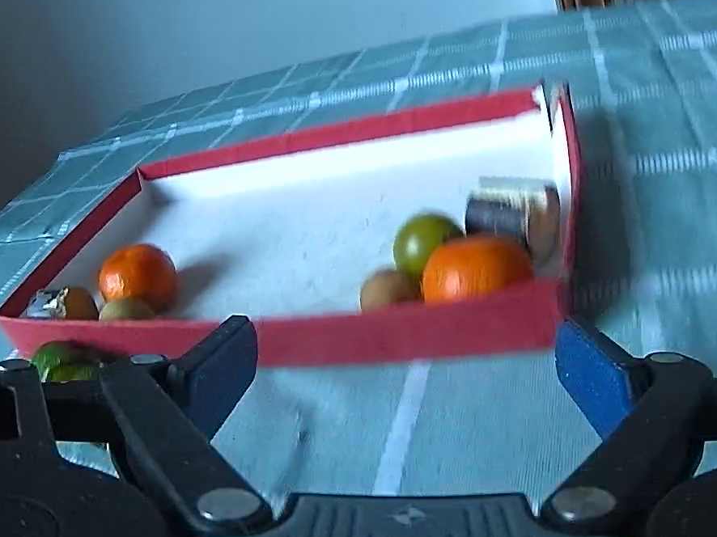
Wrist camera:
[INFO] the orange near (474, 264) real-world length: 4.1 centimetres
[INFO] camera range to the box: 35.8 centimetres
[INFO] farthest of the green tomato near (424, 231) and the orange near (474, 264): The green tomato
